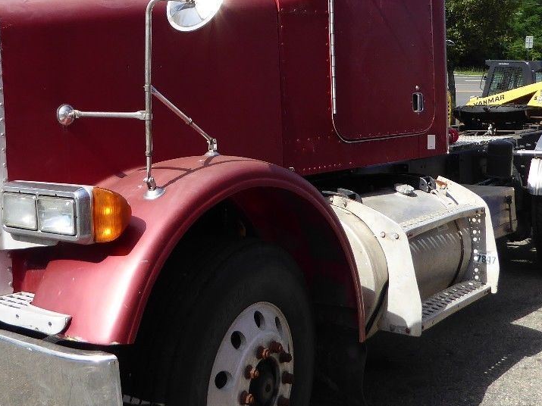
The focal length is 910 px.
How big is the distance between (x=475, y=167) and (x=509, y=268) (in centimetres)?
112

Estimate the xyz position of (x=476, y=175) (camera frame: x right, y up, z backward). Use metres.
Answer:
(1.50, 0.21, -6.82)

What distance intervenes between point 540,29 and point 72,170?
5893 cm

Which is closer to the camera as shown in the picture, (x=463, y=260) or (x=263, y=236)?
(x=263, y=236)

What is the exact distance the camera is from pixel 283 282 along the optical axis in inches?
133

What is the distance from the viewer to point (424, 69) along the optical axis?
17.5ft

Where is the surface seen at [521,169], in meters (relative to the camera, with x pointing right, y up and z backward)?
(1.93, 0.27, -7.19)

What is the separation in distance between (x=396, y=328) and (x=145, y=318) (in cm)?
148

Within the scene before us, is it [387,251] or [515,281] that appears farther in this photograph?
[515,281]

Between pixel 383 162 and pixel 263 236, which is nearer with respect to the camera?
pixel 263 236

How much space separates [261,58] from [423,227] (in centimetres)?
123

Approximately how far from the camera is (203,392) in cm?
302

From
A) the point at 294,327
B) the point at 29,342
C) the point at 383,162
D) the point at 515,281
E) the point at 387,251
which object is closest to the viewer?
the point at 29,342

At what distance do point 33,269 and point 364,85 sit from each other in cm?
230

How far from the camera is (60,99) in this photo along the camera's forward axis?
310 centimetres

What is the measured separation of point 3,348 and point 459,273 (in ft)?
9.84

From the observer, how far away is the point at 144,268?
2.81 m

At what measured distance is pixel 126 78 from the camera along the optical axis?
333 cm

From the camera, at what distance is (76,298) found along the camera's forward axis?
112 inches

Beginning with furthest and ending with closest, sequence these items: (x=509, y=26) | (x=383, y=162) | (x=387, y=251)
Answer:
(x=509, y=26)
(x=383, y=162)
(x=387, y=251)

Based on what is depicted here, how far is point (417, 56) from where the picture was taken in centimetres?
522

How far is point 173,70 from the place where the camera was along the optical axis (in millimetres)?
3524

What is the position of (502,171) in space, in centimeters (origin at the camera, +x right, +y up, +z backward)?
(167, 24, -673)
